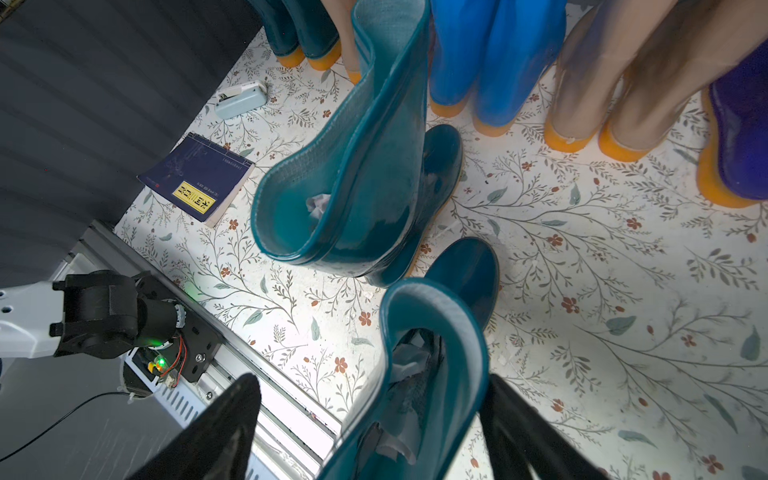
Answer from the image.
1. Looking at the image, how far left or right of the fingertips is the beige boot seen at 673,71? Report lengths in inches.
right: 11.0
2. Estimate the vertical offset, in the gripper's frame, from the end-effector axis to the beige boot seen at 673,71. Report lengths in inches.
up: 4.1
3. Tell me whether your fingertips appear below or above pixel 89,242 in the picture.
below
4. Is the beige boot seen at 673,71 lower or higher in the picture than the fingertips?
higher
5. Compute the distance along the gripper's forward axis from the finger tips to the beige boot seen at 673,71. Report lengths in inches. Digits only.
9.0
